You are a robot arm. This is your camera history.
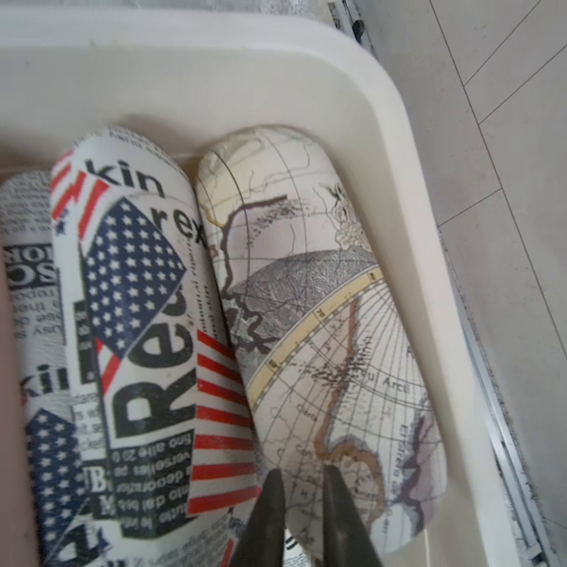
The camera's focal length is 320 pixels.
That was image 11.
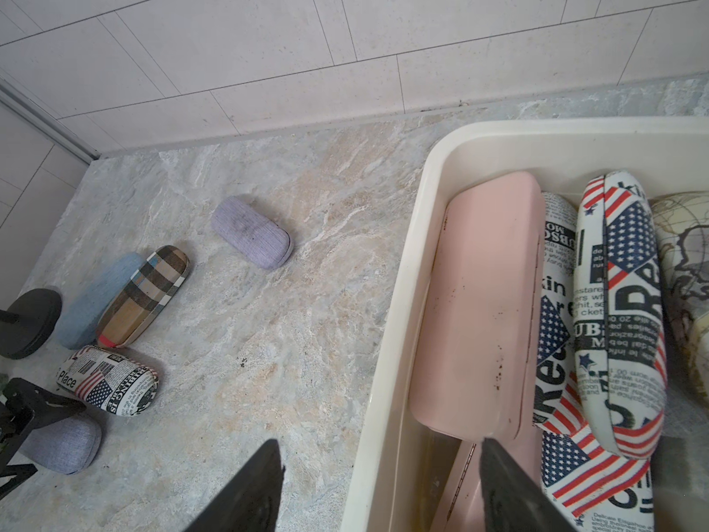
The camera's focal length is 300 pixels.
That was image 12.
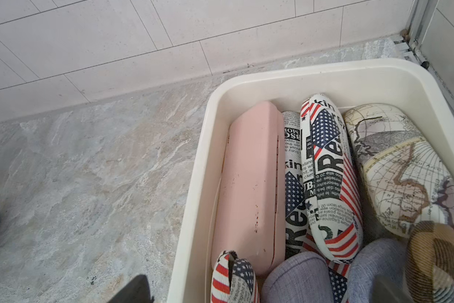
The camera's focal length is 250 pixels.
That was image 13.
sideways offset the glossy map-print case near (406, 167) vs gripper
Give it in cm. 12.1 cm right
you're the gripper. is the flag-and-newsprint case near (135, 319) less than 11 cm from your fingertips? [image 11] yes
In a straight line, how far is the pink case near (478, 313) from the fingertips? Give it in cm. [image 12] about 10.9 cm
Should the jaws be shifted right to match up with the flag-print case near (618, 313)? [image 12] yes
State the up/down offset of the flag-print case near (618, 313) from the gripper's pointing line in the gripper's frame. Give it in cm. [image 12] 0.5 cm up
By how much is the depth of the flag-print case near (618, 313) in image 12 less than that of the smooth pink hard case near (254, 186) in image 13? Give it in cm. 6.6 cm
